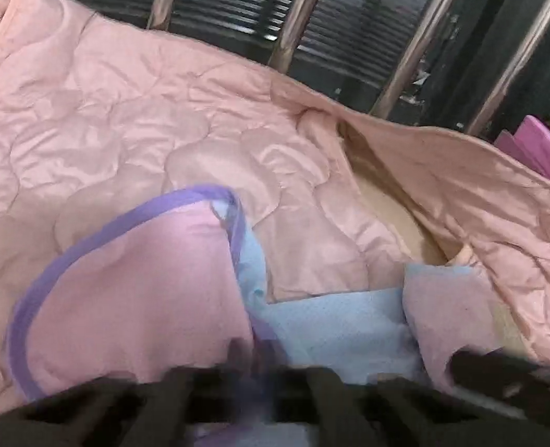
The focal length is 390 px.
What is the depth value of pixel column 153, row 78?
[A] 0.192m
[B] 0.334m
[B] 0.334m
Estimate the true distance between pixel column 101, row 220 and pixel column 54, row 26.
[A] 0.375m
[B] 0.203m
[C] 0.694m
[B] 0.203m
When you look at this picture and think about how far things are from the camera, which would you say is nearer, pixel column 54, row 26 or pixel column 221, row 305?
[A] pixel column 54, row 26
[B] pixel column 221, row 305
[B] pixel column 221, row 305
